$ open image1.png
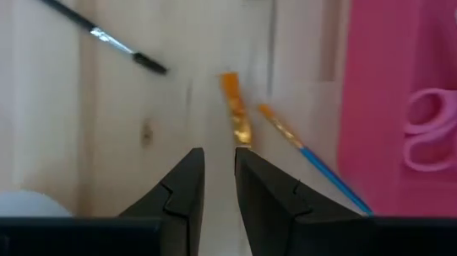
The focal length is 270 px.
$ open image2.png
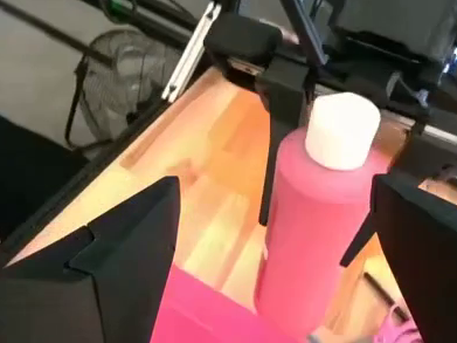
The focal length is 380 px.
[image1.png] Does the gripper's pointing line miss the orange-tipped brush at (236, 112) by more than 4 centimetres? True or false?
false
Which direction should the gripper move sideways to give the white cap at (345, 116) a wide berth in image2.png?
left
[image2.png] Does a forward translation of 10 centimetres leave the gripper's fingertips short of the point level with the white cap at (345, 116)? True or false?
false
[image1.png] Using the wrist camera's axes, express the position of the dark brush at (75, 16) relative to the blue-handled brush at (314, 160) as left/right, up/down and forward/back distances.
15.9 centimetres left, 9.5 centimetres up and 1.1 centimetres back
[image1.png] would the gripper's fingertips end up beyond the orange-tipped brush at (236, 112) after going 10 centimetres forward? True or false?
true
